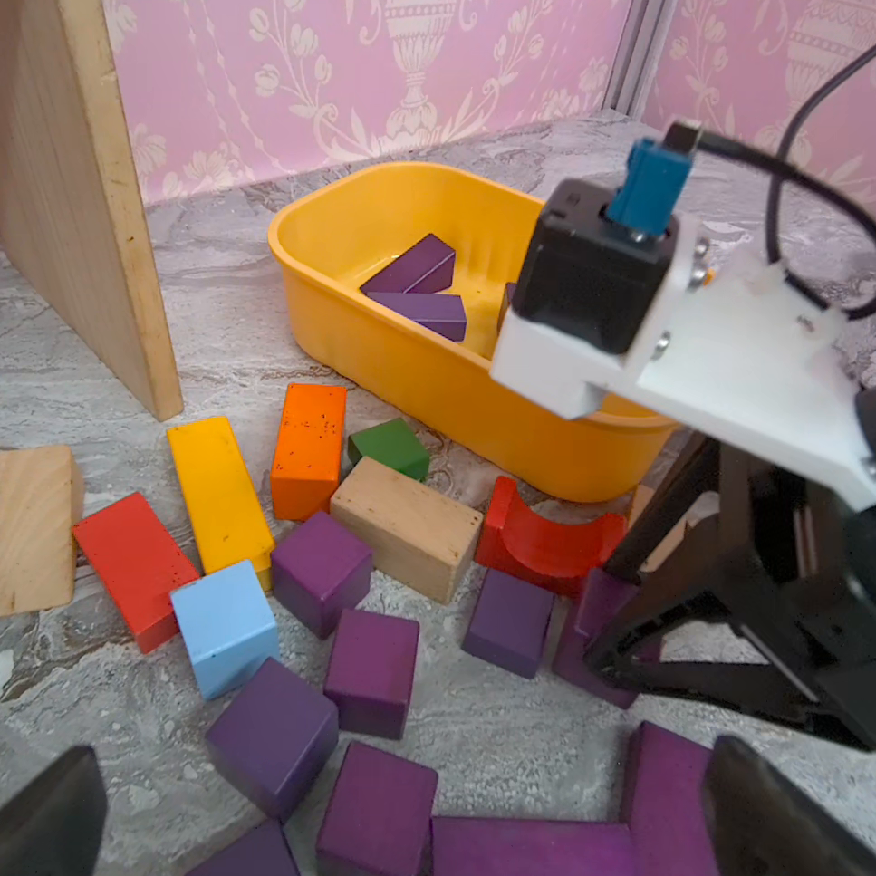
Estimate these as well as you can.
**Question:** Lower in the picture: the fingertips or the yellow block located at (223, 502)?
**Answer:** The fingertips

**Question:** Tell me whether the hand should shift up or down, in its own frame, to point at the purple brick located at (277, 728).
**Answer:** down

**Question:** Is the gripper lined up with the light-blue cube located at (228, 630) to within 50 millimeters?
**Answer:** No

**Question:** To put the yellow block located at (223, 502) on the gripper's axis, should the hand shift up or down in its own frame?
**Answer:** down

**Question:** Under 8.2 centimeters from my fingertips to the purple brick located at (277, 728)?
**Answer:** No

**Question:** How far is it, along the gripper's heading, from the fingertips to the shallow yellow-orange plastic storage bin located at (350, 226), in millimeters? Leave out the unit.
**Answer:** 347

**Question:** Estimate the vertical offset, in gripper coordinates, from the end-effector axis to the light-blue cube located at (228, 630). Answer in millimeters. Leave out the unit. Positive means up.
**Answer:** -69

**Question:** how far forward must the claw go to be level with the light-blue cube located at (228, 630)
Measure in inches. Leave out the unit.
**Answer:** 3.8

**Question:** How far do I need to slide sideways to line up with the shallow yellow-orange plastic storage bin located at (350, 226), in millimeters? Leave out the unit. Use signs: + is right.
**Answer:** -37

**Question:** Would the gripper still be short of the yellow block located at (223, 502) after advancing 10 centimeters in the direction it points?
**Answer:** Yes

